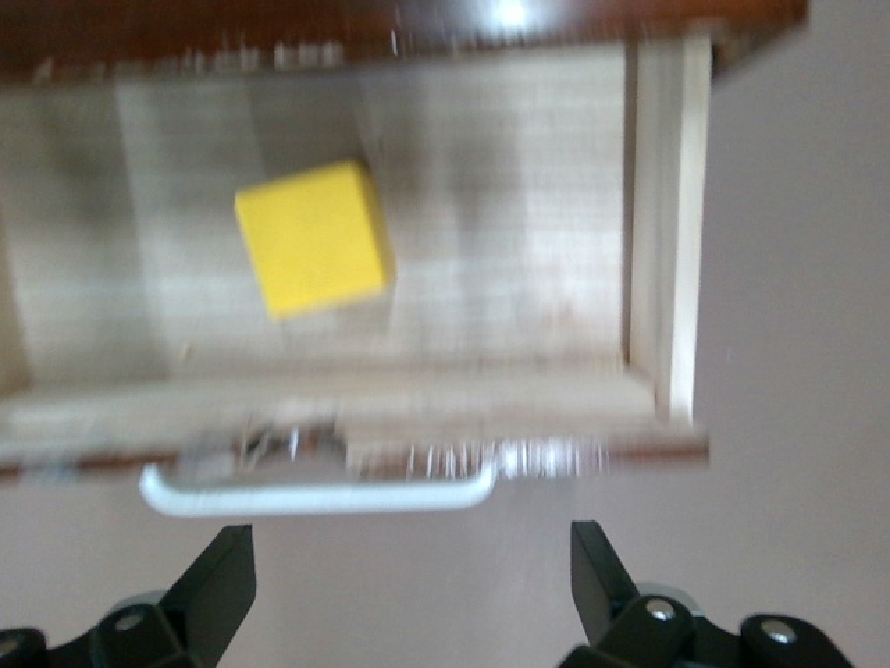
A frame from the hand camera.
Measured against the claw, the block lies left.
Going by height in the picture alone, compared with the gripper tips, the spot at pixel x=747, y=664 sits lower.
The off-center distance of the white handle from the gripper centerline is 0.050 m left.
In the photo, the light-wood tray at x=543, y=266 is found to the right of the gripper.
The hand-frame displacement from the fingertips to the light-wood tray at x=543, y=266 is 0.057 m right, 0.082 m up and 0.106 m forward.
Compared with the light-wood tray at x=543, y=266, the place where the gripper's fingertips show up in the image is lower.
